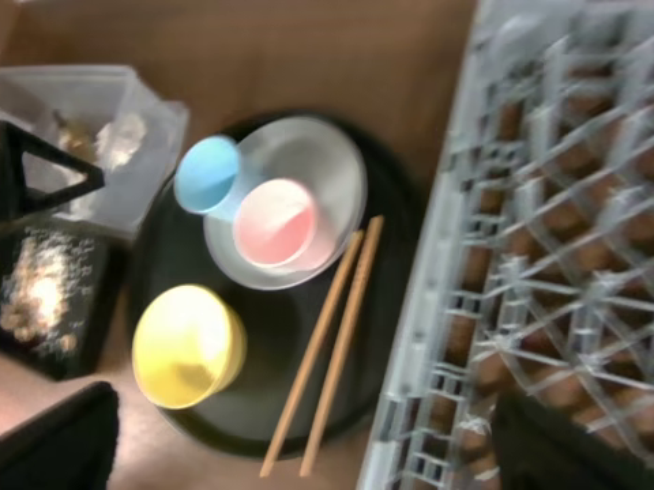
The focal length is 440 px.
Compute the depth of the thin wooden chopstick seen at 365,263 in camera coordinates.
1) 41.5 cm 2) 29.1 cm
1) 41.5 cm
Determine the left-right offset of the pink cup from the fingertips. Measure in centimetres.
1.9 cm to the left.
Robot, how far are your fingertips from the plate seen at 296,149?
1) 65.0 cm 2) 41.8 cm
2) 41.8 cm
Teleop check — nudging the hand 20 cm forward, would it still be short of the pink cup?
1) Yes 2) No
1) Yes
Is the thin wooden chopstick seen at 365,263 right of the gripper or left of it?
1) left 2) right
2) right
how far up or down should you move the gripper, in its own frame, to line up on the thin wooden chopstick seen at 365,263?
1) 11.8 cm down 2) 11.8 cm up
1) 11.8 cm down
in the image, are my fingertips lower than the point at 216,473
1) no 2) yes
1) no
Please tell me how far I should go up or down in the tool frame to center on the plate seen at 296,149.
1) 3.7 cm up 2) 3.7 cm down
2) 3.7 cm down
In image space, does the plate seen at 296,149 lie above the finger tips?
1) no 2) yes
2) yes
